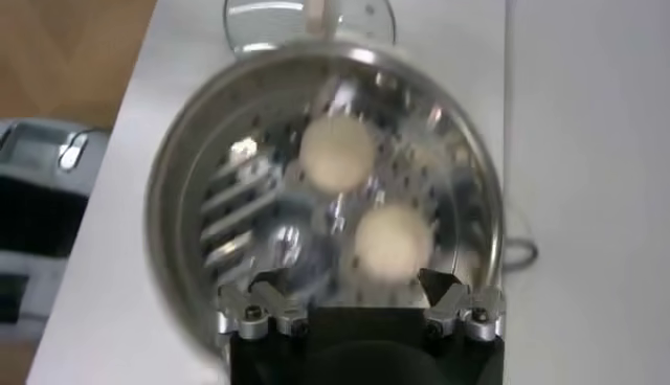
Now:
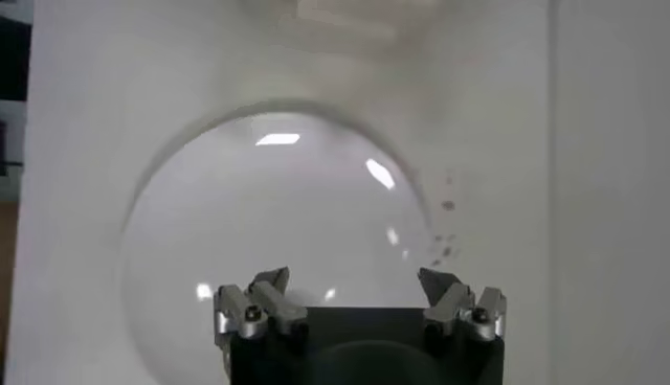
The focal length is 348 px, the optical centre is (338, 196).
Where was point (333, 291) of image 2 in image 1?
out of view
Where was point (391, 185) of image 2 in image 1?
out of view
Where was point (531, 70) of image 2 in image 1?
hidden
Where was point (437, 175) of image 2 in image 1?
out of view
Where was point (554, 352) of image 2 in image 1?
out of view
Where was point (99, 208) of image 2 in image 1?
out of view
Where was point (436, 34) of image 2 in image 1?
hidden
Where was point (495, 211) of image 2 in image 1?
out of view
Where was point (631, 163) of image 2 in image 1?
out of view
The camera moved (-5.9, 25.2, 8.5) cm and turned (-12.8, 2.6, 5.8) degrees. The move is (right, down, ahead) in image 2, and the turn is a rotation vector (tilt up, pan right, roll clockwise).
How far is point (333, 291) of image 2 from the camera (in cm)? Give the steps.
Match in image 1: out of view, so can't triangulate
Depth by eye ≈ 38.4 cm
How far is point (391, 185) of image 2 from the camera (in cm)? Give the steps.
Match in image 1: out of view, so can't triangulate
Depth by eye ≈ 38.7 cm
